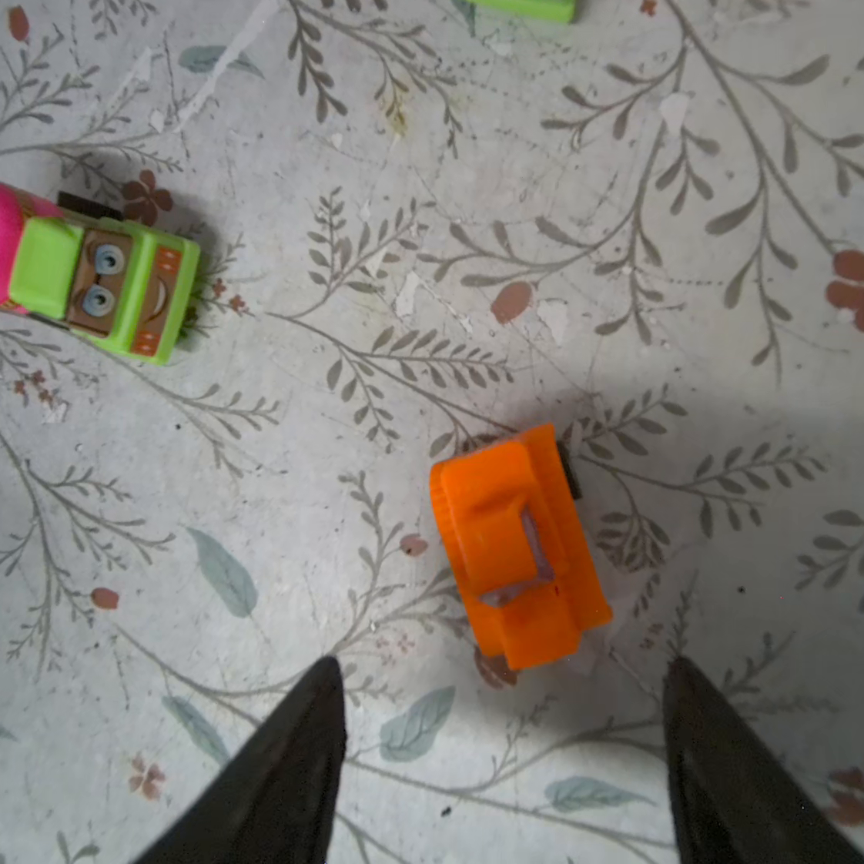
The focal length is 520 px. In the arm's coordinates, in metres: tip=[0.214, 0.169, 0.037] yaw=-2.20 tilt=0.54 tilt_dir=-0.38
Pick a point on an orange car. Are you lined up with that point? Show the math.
Orange car: at (517, 547)
Going straight down, the gripper lands at: (503, 668)
Offset right in the picture ≈ 0.005 m
Offset up in the picture ≈ 0.024 m
Picture right, in the arm's axes = (cos(yaw), sin(yaw)) = (cos(-2.20), sin(-2.20)) = (-0.589, -0.808)
Picture up, in the arm's axes = (-sin(yaw), cos(yaw)) = (0.808, -0.589)
Move = offset right × picture right + offset up × picture up = 0.005 × (-0.589, -0.808) + 0.024 × (0.808, -0.589) = (0.016, -0.018) m
Goal = tip + move = (0.214, 0.169) + (0.016, -0.018) = (0.230, 0.151) m
Distance to move = √(0.016² + (-0.018)²) = 0.024 m
Lined up (within 0.02 m)? 0.024 ≥ 0.02, so no
